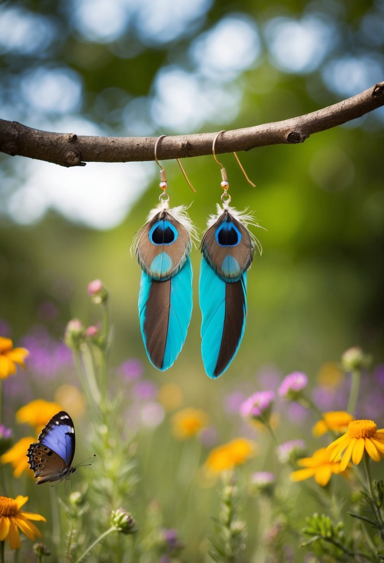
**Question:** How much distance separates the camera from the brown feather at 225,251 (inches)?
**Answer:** The camera is separated from the brown feather at 225,251 by 9.8 inches.

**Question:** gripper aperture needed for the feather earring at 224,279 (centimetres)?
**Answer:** The true width of the feather earring at 224,279 is 1.7 centimetres.

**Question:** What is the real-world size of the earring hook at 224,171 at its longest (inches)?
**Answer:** The estimate for the length of the earring hook at 224,171 is 1.1 inches.

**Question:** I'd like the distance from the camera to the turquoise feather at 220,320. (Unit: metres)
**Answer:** Relative to the camera, the turquoise feather at 220,320 sits at a depth of 0.244 metres.

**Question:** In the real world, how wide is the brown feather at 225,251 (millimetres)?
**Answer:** The width across the brown feather at 225,251 works out to 18 millimetres.

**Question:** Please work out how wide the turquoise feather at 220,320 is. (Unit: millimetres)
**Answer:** The turquoise feather at 220,320 is roughly 16 millimetres across.

